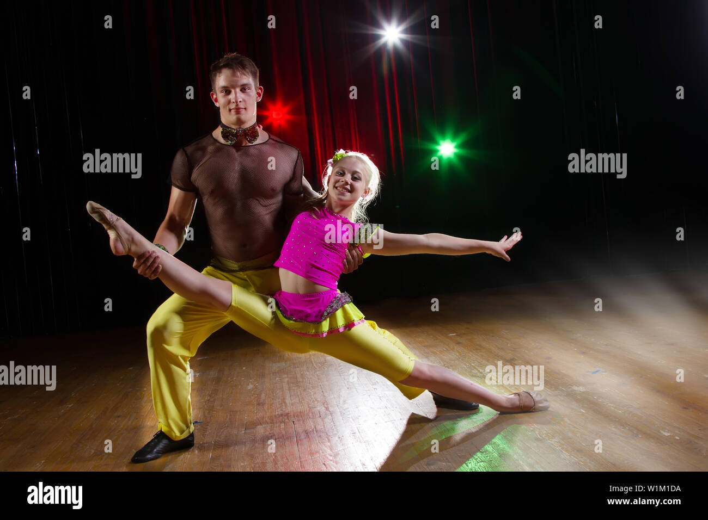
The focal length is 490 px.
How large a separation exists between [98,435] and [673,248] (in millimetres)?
6358

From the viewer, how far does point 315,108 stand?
4969mm

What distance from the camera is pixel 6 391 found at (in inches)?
119

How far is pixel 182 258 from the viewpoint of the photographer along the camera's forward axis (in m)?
5.12

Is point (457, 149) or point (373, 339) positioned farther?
point (457, 149)

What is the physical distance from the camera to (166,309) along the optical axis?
186 cm

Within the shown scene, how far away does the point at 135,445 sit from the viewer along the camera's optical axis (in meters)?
2.06

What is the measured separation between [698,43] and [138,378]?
6.65 meters

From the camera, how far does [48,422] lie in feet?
7.97

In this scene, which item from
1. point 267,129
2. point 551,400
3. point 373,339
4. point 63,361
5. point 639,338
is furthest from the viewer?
point 267,129

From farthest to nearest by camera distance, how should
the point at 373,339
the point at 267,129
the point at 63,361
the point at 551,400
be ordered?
1. the point at 267,129
2. the point at 63,361
3. the point at 551,400
4. the point at 373,339

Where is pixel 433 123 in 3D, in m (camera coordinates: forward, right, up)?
(5.32, 0.86, 1.49)

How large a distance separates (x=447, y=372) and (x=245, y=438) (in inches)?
35.1

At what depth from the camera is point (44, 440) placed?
2191mm

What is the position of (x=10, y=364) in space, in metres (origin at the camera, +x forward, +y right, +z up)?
(3.96, -2.79, -0.85)

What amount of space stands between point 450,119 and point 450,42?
842mm

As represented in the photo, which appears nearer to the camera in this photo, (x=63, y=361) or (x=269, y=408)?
(x=269, y=408)

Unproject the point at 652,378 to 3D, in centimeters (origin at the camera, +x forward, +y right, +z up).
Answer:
(242, 148, -59)

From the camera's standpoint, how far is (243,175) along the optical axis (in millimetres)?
1957

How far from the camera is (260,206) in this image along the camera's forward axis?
1.98m

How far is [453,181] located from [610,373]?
333 cm

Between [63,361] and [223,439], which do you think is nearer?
[223,439]

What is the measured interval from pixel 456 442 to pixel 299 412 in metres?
0.79
